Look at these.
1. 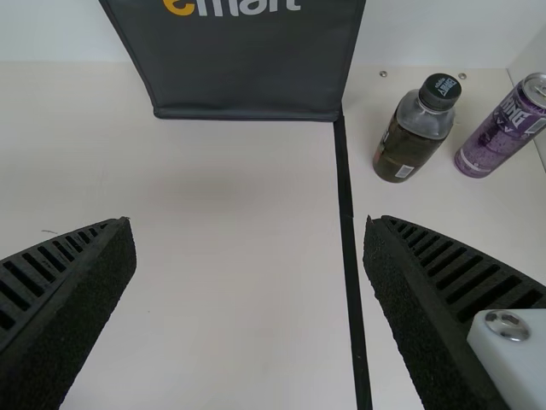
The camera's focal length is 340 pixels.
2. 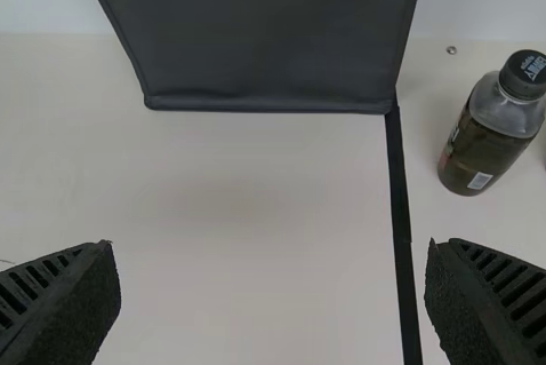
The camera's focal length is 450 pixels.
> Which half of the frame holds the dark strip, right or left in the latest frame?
right
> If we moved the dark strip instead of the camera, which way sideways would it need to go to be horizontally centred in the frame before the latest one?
left
